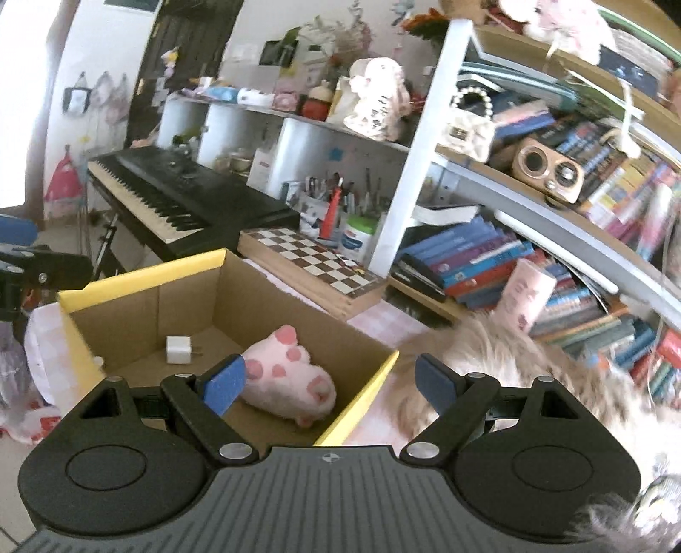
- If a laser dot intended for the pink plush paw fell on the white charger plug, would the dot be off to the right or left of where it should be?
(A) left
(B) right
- A
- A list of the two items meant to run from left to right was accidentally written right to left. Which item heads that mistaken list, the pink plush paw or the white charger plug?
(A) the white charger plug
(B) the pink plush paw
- B
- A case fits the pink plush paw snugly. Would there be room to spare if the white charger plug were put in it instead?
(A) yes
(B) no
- A
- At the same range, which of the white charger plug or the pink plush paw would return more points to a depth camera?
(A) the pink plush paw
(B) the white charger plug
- A
